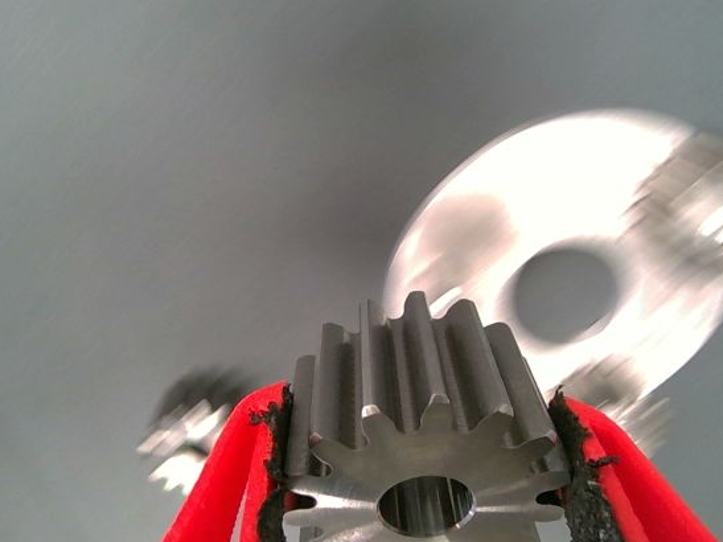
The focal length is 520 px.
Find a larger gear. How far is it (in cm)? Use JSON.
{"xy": [424, 456], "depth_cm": 7.7}
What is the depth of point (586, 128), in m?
0.172
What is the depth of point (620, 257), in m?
0.199
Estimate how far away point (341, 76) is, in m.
0.166
